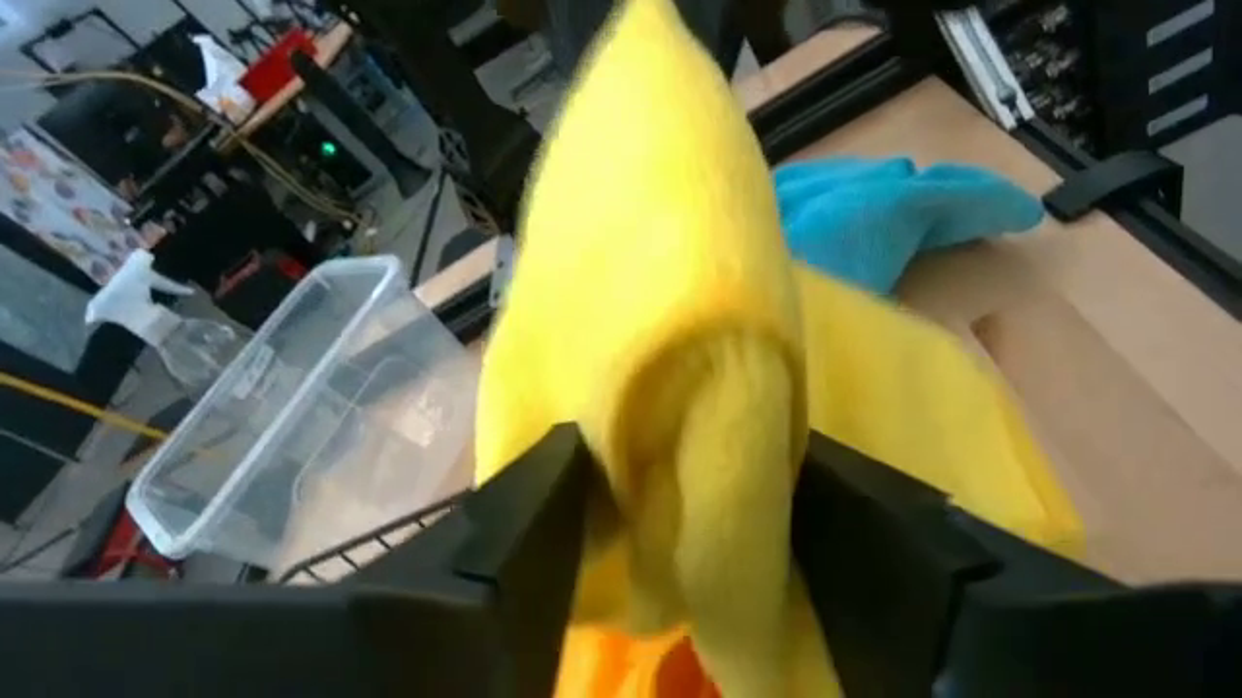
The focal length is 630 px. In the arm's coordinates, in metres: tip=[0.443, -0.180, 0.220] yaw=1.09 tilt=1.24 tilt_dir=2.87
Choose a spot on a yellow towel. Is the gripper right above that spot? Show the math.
Yellow towel: pixel (680, 415)
Where the gripper would land: (684, 464)
Error right in the picture ≈ 0.010 m
Error up in the picture ≈ -0.010 m, ignoring height (the point only appears above the landing spot because of the viewpoint)
Picture right, in the arm's axes = (cos(yaw), sin(yaw)) = (cos(1.09), sin(1.09)) = (0.462, 0.887)
Picture up, in the arm's axes = (-sin(yaw), cos(yaw)) = (-0.887, 0.462)
Move = error right × picture right + error up × picture up = 0.010 × (0.462, 0.887) + (-0.010) × (-0.887, 0.462) = (0.013, 0.004) m
Target = tip + move = (0.443, -0.180) + (0.013, 0.004) = (0.456, -0.176) m
Length of the move = √(0.013² + 0.004²) = 0.014 m
Lined up (within 0.02 m)? 0.014 < 0.02, so yes
